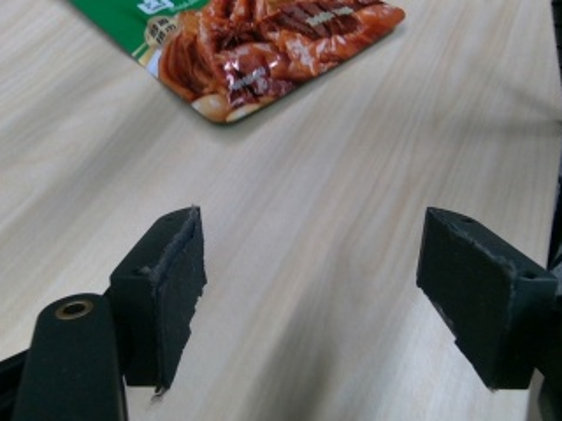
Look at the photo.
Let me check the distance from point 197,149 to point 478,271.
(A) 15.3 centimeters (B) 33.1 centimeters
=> A
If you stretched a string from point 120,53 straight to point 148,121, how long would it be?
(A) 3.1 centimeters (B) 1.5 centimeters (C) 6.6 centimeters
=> C
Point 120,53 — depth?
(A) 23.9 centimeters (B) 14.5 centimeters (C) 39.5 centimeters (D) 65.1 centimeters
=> A
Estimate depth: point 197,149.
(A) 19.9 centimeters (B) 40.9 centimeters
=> A
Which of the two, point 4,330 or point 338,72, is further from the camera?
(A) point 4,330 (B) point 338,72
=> B
